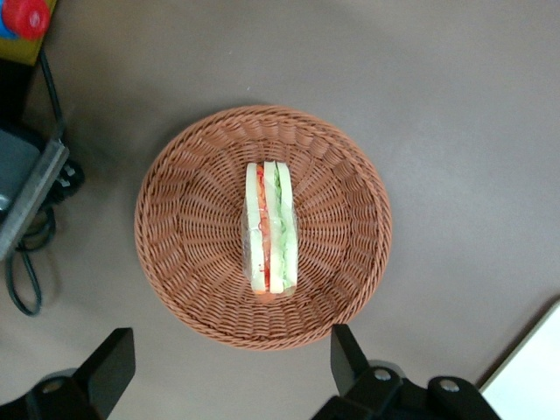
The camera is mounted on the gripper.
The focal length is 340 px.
Camera distance of the basket at column 184, row 262? Tell me briefly.
436 mm, roughly.

Camera distance of the sandwich at column 270, row 227? Tell me briefly.
345 mm, roughly.

Camera distance of the spot at pixel column 397, row 212? Tell me briefly.
434 mm, roughly.

Camera distance of the spot at pixel column 506, row 131? Tell me briefly.
408 mm, roughly.

Camera distance of the spot at pixel column 160, row 265? Tell me briefly.
407 mm, roughly.

Camera distance of the spot at pixel column 16, row 186? Tell me briefly.
359 mm, roughly.

Where along the depth axis is the spot at pixel column 325, row 297, counting from the camera? Answer in a sentence.
It's 438 mm away.

What's the z-distance of the spot at pixel column 33, row 302 from the camera? Answer in a sentence.
That's 469 mm.

